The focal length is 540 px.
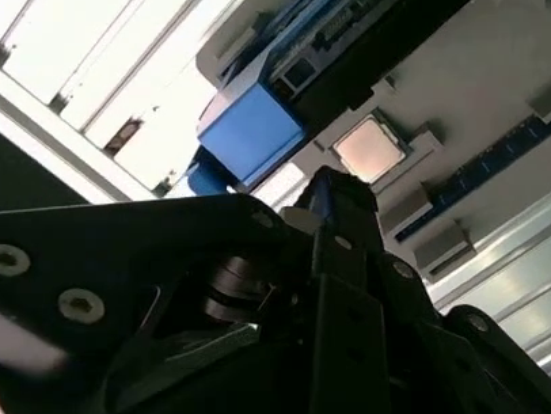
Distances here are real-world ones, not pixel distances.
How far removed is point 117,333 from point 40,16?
0.957 ft

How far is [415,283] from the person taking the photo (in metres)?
0.123

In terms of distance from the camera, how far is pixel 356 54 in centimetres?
15.5

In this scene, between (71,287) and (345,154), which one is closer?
(71,287)

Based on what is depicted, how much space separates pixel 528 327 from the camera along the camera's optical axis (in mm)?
392

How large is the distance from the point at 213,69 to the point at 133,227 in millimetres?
229

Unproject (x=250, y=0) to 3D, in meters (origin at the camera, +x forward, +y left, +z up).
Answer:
(0.293, 0.013, 0.110)

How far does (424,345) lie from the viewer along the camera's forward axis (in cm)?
9.3

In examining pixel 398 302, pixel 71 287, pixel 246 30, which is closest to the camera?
pixel 71 287

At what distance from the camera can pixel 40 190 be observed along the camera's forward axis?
1.304m

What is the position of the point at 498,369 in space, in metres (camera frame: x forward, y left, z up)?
(0.107, -0.046, -0.034)

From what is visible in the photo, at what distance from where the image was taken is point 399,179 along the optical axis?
1.065 ft

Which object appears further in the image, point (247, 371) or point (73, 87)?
point (73, 87)

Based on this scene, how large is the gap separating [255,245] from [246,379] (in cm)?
3.7

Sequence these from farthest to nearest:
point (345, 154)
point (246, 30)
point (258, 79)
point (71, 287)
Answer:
point (345, 154) > point (246, 30) > point (258, 79) > point (71, 287)

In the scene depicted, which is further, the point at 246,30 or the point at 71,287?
the point at 246,30

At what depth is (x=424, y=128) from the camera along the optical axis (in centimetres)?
31.1

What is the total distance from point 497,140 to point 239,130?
0.685 ft

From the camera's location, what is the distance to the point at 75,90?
1.089ft

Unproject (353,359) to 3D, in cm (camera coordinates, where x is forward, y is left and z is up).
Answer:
(8.1, -1.2, -2.3)

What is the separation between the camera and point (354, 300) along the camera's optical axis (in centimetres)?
9.5

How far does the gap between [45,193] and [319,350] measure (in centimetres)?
134.8

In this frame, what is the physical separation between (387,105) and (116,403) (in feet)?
0.871
